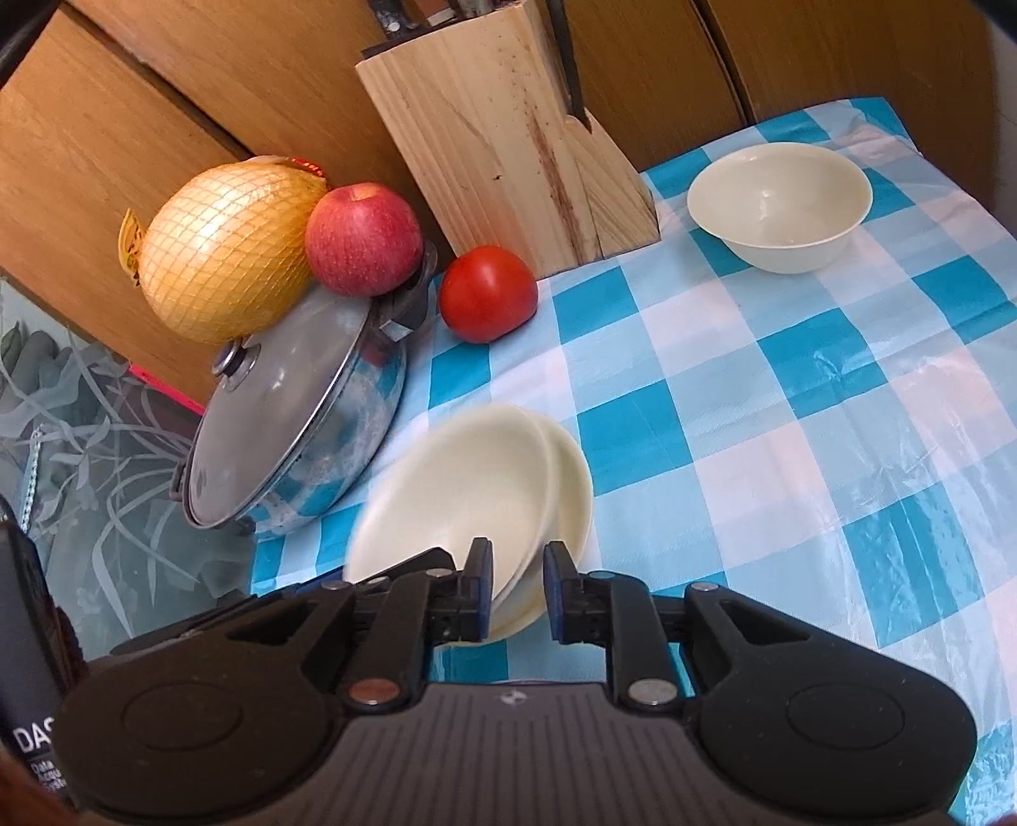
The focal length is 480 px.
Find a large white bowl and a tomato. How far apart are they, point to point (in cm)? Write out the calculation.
Large white bowl: at (785, 204), depth ~ 24.1 cm
Tomato: at (489, 291), depth ~ 30.3 cm
Difference across the image ~ 19.9 cm
Depth difference = 30.3 - 24.1 = 6.2 cm
Distance = sqrt(difference across the image**2 + depth difference**2) = sqrt(19.9**2 + 6.2**2) = 20.8 cm
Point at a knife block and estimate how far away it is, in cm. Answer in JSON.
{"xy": [471, 98], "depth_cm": 23.0}
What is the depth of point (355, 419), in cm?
30.4
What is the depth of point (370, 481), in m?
0.343
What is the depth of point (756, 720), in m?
0.047
